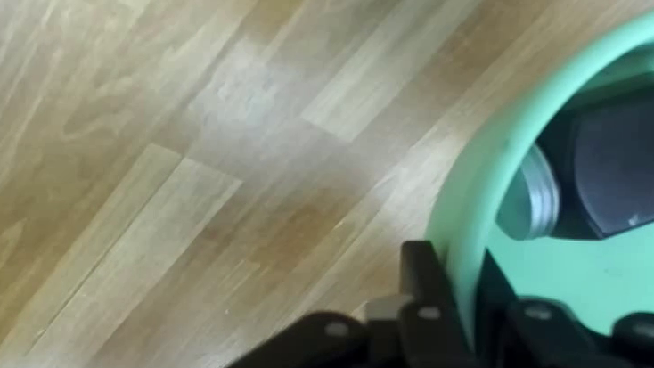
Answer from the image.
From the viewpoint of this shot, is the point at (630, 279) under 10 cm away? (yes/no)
No
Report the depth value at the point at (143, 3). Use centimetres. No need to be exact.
About 19 cm.
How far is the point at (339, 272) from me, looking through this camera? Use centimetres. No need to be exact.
The camera is 30 cm from the point at (339, 272).
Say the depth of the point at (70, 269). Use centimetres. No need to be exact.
I'd estimate 24 cm.
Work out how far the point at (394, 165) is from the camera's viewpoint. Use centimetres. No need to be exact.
Close to 26 cm.
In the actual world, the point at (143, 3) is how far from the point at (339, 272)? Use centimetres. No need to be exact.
~16 cm
